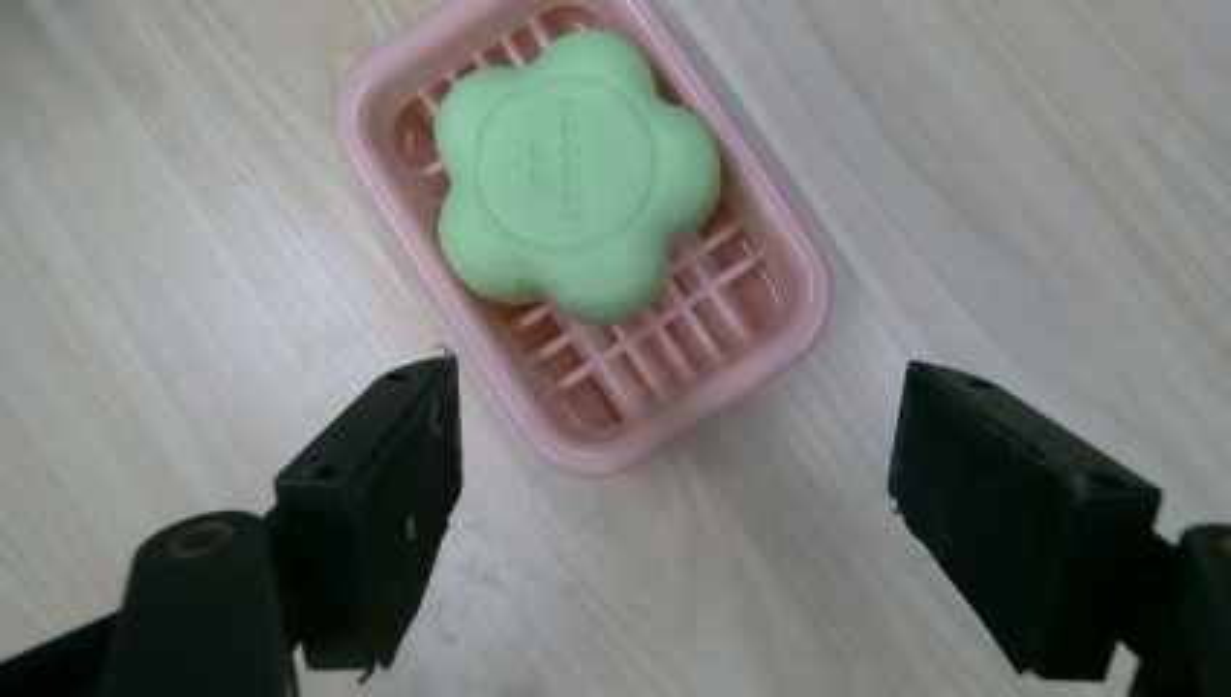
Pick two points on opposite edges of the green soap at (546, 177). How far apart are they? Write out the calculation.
Actual span ≈ 5.9 cm
Edge pixels: (448, 177), (721, 177)
Apparent span = 721 - 448 = 273 px
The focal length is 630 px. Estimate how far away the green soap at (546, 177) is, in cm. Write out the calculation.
Distance = focal length × actual span / apparent span = 630 × 5.9 / 273 = 13.6 cm
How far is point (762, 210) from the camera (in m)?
0.152
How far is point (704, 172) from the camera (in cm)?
13.6
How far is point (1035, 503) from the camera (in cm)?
6.9
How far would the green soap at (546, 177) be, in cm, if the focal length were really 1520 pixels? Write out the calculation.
Distance = focal length × actual span / apparent span = 1520 × 5.9 / 273 = 32.8 cm
